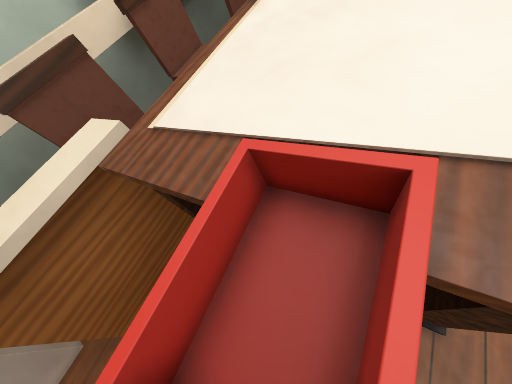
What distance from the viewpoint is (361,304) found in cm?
23.8

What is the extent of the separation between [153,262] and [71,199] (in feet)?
1.876

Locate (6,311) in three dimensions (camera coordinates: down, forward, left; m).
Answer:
(0.429, 0.702, 0.896)

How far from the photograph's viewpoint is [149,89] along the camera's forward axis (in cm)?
234.7

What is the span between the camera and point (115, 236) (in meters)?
0.964

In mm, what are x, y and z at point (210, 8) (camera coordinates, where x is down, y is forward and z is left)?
(-2637, 2811, 654)

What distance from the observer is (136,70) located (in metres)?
2.188

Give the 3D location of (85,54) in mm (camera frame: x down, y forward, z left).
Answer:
(-760, 1081, 942)

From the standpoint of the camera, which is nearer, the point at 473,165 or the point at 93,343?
the point at 473,165

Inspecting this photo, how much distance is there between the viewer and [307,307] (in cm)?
25.5

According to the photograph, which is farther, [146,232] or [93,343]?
[93,343]

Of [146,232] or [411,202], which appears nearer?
[411,202]

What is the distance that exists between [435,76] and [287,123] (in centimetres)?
30.7

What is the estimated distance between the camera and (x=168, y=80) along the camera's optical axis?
251.9 cm

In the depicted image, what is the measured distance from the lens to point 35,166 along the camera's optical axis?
1.693 meters

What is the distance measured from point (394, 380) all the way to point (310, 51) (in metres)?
0.741

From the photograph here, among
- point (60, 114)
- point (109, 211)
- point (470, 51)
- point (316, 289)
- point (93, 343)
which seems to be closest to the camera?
point (316, 289)

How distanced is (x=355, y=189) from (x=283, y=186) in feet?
0.395

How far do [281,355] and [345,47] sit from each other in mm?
723

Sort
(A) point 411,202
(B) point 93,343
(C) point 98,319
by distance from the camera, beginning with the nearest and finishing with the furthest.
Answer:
(A) point 411,202 → (C) point 98,319 → (B) point 93,343

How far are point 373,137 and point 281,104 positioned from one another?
250 mm

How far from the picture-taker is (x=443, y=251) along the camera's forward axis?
0.262 metres

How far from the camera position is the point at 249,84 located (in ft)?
2.058
